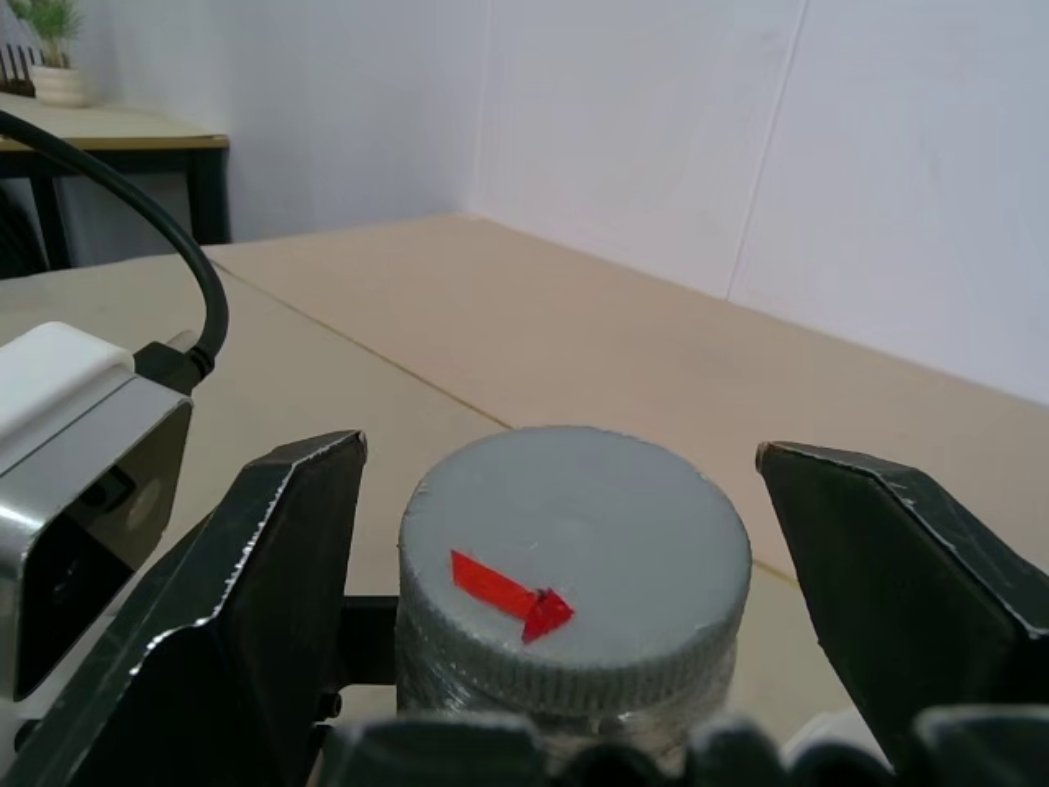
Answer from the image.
Question: From this vantage point, how far off is the ridged lid? Reply in plain English.
Answer: Roughly 3.0 inches.

Question: Determine whether the ridged lid is narrower than 3.1 inches.
Answer: yep

